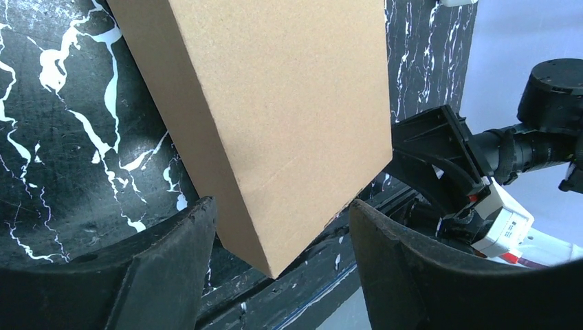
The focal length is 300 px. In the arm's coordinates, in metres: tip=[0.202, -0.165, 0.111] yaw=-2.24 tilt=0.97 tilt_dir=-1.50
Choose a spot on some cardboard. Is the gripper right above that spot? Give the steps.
Cardboard: at (264, 69)
Where the gripper would land: (228, 183)
Error right in the image ≈ 0.020 m
Error up in the image ≈ 0.065 m
Image right, in the arm's axes = (cos(yaw), sin(yaw)) = (cos(-2.24), sin(-2.24)) = (-0.620, -0.784)
Image up, in the arm's axes = (-sin(yaw), cos(yaw)) = (0.784, -0.620)
Move = error right × image right + error up × image up = 0.020 × (-0.620, -0.784) + 0.065 × (0.784, -0.620) = (0.039, -0.056) m
New position = tip + move = (0.202, -0.165) + (0.039, -0.056) = (0.241, -0.221) m
Length of the move = √(0.039² + (-0.056)²) = 0.068 m
Lined up (within 0.02 m)? 0.068 ≥ 0.02, so no
